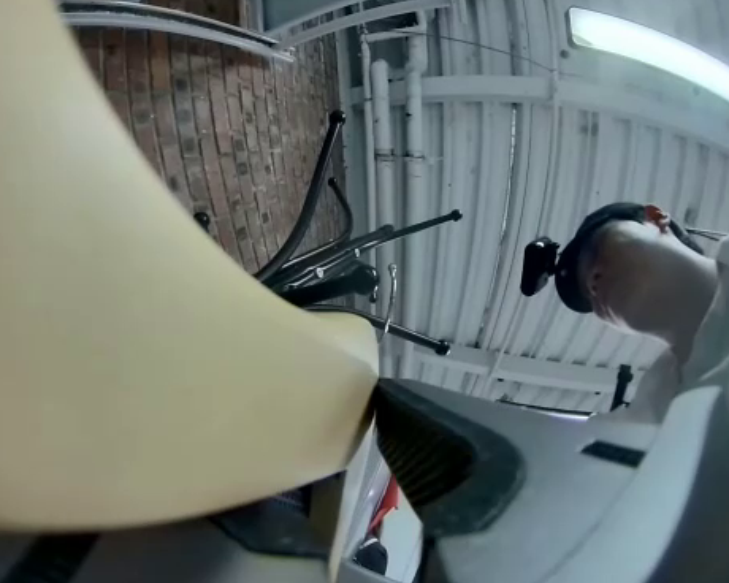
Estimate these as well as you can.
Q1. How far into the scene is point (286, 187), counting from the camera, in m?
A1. Around 0.884 m.

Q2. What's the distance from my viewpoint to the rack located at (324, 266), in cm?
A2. Around 30.6 cm.

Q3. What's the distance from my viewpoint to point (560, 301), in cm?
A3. Around 151.6 cm.

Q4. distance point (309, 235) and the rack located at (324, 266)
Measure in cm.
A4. Around 86.4 cm.

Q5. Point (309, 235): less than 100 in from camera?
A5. Yes.

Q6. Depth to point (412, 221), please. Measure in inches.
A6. Around 50.1 in.

